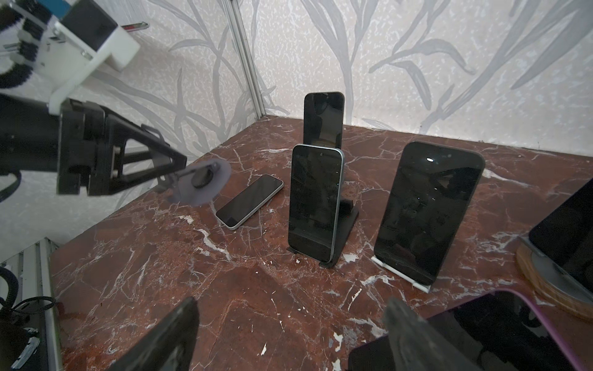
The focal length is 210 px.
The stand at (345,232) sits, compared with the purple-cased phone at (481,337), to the left in the photo.
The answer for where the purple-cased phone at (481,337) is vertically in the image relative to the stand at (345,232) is down.
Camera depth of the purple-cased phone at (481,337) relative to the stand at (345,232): closer.
